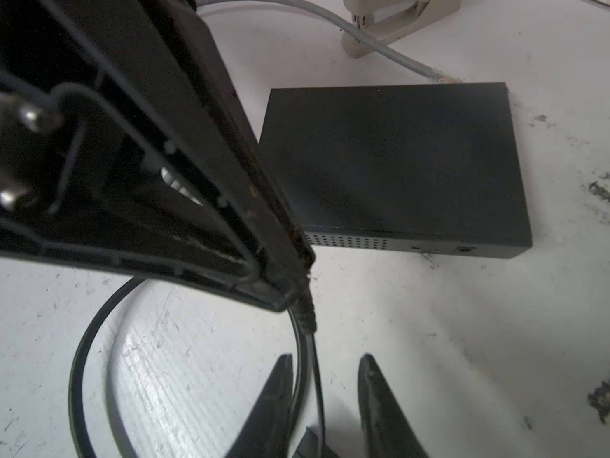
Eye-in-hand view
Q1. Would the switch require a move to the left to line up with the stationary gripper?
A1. Yes.

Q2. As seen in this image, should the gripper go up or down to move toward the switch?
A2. Up.

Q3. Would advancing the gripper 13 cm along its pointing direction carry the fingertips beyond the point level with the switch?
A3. Yes.

